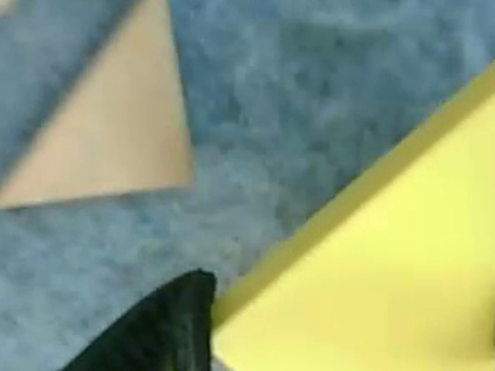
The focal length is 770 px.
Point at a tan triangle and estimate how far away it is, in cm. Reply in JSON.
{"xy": [104, 130], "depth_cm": 12.4}
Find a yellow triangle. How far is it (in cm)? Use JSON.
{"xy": [417, 291], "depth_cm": 11.7}
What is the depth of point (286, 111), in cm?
13.4
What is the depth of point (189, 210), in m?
0.141
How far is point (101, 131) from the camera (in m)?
0.124
